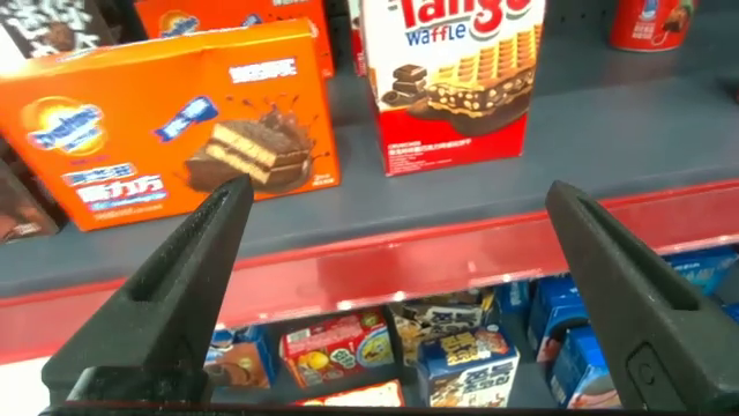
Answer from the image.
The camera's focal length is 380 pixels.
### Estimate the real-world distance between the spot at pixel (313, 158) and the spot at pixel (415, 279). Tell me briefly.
About 97 millimetres, straight-line.

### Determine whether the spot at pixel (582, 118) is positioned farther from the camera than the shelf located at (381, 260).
yes

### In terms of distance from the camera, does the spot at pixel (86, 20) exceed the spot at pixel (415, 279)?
yes

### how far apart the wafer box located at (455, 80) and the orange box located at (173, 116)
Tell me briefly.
They're about 161 millimetres apart.

